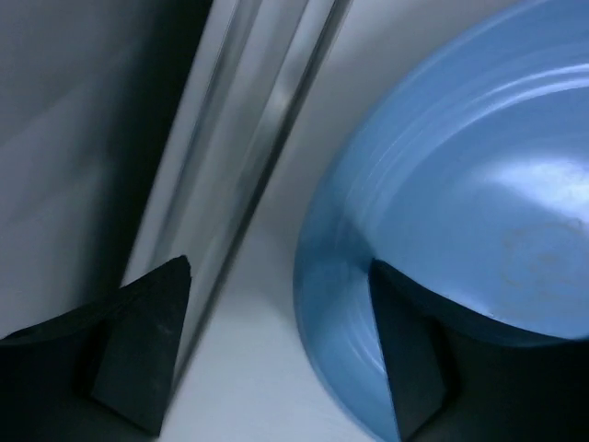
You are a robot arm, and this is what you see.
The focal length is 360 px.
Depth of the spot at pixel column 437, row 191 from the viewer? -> 0.136 m
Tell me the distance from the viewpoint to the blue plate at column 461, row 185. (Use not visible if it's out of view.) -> 0.135 m
